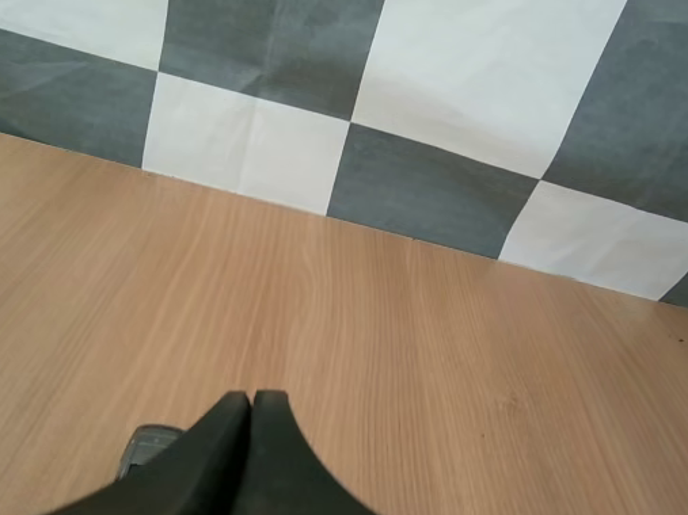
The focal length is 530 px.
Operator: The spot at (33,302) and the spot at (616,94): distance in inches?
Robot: 16.1
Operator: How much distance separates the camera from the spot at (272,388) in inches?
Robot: 10.9
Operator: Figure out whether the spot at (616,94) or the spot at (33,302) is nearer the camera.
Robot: spot at (33,302)
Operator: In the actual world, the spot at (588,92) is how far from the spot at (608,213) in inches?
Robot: 4.0
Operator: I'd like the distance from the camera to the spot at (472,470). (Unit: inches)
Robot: 10.9
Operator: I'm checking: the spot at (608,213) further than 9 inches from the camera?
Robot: yes
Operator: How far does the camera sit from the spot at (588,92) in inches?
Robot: 15.4
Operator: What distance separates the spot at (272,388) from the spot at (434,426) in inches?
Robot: 3.7
